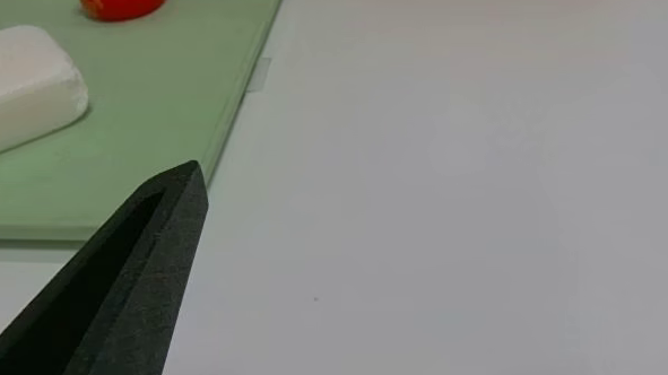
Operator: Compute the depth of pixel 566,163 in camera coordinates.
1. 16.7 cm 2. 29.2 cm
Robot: 2
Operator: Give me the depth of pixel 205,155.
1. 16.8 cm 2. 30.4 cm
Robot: 2
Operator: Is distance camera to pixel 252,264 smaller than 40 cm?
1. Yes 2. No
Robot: 1
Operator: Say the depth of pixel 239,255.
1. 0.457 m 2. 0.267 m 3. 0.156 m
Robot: 2
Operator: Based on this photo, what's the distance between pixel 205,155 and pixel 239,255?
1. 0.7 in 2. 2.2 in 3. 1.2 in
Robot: 2
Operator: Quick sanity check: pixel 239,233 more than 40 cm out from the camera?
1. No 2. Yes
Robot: 1
